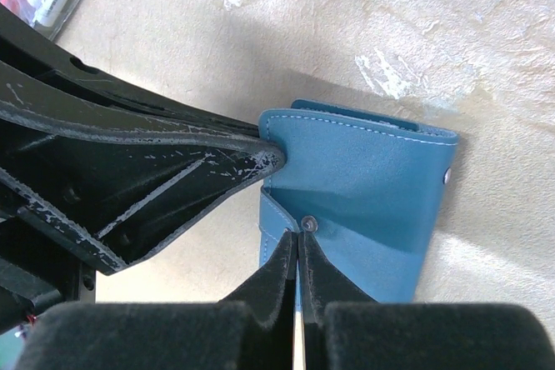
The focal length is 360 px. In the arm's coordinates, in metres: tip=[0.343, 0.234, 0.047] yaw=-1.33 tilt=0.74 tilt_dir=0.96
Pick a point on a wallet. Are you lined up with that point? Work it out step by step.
Wallet: at (367, 187)
Where the gripper would land, going straight down: (318, 222)
Error right in the image ≈ 0.022 m
Error up in the image ≈ 0.020 m
Image right, in the arm's axes = (cos(yaw), sin(yaw)) = (cos(-1.33), sin(-1.33)) = (0.238, -0.971)
Image up, in the arm's axes = (-sin(yaw), cos(yaw)) = (0.971, 0.238)
Move = error right × image right + error up × image up = 0.022 × (0.238, -0.971) + 0.020 × (0.971, 0.238) = (0.025, -0.017) m
Target = tip + move = (0.343, 0.234) + (0.025, -0.017) = (0.368, 0.217) m
Length of the move = √(0.025² + (-0.017)²) = 0.030 m
Lined up (within 0.02 m)? 0.030 ≥ 0.02, so no
